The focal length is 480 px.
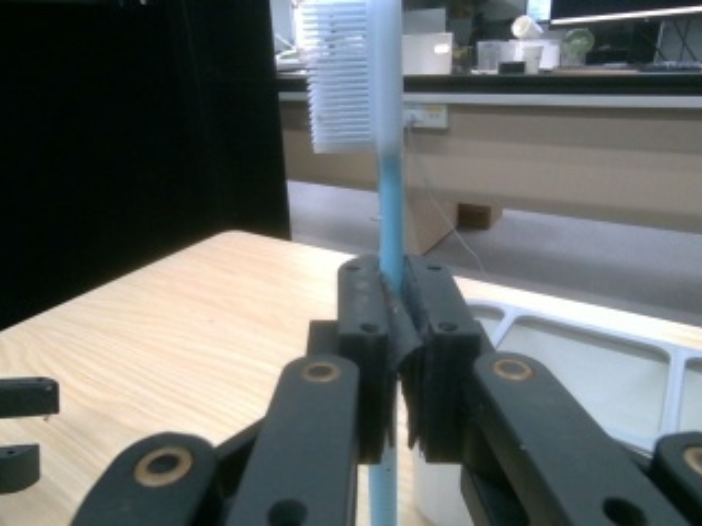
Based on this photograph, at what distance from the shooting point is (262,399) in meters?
0.372

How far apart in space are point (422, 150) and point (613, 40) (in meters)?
0.990

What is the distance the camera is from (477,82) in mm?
1092

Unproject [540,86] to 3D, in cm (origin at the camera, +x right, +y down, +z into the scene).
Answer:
(40.3, -37.6, 101.4)

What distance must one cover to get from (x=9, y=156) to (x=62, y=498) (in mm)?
1087

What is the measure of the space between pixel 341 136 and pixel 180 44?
1487 millimetres

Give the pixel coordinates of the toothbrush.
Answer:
[382, 165]

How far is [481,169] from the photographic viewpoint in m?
1.645

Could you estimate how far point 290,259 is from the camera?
1.974ft

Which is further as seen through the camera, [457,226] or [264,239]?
[457,226]

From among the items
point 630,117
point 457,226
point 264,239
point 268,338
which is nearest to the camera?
point 268,338

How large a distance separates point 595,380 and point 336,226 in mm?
2236

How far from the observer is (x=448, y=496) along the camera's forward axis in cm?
26.1

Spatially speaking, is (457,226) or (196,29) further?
(457,226)

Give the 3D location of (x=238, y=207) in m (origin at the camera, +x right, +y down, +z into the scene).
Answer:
(-0.381, -0.189, 1.606)

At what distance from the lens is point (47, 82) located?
3.735ft

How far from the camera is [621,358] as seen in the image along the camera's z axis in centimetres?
23.6

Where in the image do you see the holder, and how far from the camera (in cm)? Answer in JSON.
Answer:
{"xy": [650, 384], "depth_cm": 22.7}

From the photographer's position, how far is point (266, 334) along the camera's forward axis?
45.5cm
